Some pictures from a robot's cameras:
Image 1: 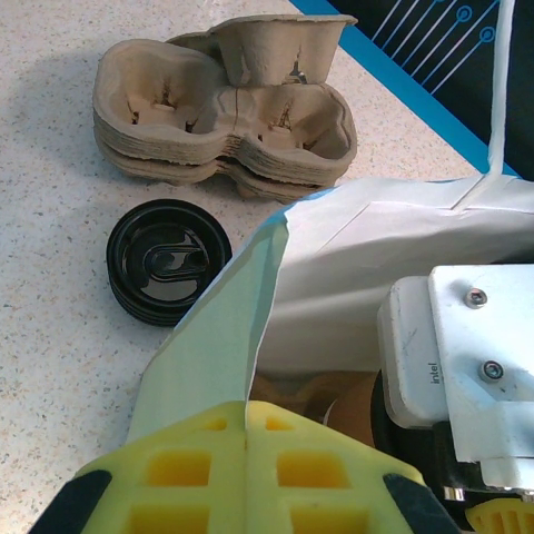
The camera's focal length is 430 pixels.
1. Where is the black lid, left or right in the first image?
left
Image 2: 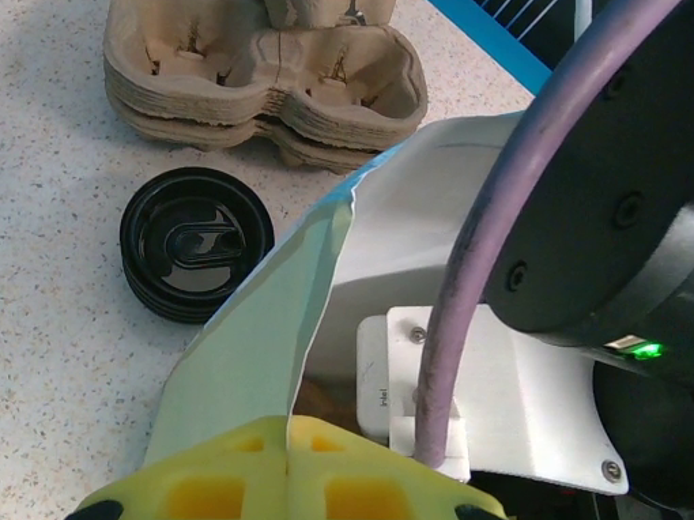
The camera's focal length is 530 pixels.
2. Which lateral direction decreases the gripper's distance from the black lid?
left
